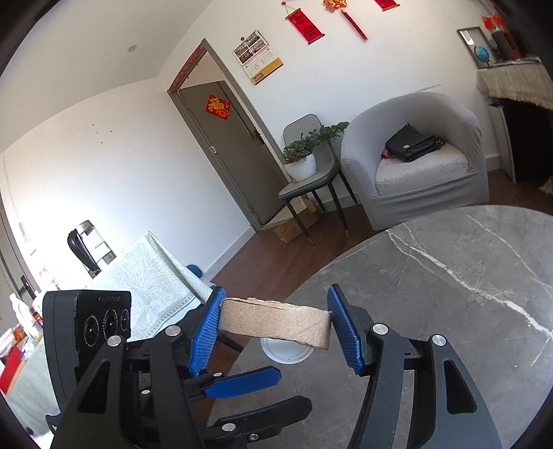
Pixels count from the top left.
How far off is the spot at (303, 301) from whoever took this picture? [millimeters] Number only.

273

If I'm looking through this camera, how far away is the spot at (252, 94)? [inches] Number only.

59

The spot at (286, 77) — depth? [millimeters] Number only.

1293

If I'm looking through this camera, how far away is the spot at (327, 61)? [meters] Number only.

1.08

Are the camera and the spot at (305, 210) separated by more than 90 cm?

yes

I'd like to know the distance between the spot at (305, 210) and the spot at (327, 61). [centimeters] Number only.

129

